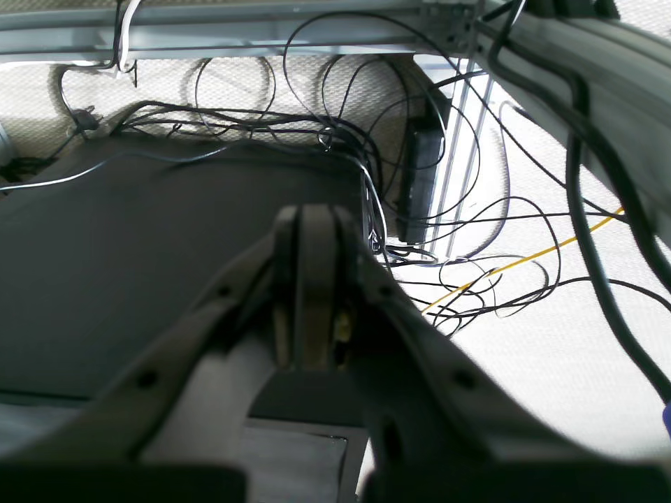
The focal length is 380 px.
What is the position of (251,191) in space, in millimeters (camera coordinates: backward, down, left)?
(-526, -84, 118)

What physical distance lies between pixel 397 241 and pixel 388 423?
62.3cm

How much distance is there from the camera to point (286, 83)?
1.907ft

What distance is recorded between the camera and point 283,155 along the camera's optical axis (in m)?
0.636

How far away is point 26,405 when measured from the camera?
0.850ft

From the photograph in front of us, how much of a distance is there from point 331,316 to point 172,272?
0.331m

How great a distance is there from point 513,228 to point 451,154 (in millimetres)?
181

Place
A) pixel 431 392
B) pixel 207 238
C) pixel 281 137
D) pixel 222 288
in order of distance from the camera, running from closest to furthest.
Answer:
pixel 431 392, pixel 222 288, pixel 207 238, pixel 281 137

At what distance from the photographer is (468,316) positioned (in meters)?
0.777

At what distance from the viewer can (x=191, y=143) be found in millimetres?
648

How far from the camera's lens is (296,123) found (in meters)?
0.615

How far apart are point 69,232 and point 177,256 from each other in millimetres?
143

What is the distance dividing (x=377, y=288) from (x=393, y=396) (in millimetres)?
24

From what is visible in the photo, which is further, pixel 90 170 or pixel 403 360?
pixel 90 170

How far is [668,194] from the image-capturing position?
163 mm

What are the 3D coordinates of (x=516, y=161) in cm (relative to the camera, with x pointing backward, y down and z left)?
(-59.0, -13.5, -27.1)

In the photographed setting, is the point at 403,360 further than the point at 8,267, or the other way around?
the point at 8,267

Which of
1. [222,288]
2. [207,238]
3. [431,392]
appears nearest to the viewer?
[431,392]

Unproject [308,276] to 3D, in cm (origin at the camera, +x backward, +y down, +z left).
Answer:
(-9.2, 0.6, 0.7)

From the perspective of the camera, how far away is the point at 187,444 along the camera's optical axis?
0.198ft

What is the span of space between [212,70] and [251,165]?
16.0cm

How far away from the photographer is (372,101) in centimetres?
58.1

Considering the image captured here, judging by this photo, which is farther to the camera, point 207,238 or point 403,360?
point 207,238
